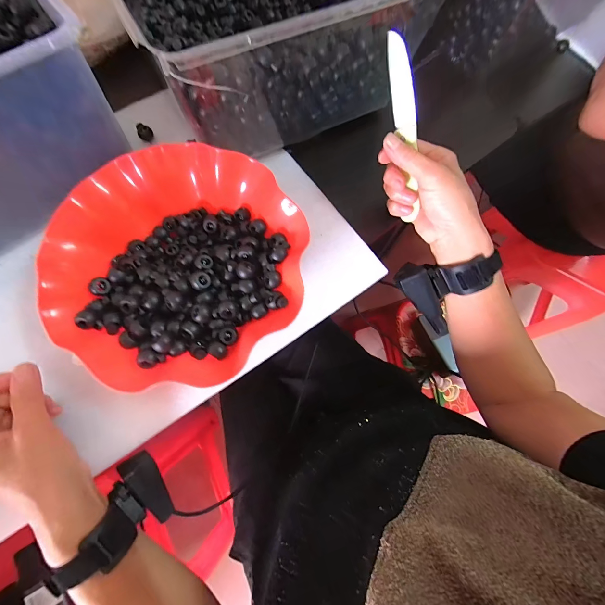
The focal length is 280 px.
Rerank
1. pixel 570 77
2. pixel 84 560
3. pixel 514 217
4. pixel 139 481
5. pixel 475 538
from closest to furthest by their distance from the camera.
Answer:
pixel 475 538 → pixel 84 560 → pixel 139 481 → pixel 570 77 → pixel 514 217

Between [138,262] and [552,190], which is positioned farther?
[552,190]

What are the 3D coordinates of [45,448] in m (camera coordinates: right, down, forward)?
(-0.204, 0.116, 0.223)

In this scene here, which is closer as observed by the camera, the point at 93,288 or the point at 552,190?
the point at 93,288

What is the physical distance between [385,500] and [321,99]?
0.40m

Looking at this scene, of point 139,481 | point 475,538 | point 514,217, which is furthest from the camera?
point 514,217

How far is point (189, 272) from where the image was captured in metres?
0.28

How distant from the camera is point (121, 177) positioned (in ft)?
0.89

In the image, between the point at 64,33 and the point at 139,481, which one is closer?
the point at 64,33

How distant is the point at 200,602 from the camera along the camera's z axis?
26.5cm

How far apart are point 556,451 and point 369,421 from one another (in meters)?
0.16

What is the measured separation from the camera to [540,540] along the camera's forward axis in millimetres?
173

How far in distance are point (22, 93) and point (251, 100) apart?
0.621ft

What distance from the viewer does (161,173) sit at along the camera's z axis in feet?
0.93

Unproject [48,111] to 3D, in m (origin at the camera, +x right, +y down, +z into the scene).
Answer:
(-0.229, -0.172, 0.253)

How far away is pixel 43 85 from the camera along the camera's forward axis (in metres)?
0.24

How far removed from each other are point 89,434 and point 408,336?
0.57m

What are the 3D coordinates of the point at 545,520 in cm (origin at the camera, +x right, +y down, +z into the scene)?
(15.4, 13.8, 17.8)

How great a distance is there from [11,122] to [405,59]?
340 millimetres

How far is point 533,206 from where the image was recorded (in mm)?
610

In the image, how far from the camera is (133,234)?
29.6cm

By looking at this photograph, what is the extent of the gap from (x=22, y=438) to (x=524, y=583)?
0.35 meters

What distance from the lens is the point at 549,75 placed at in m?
0.48
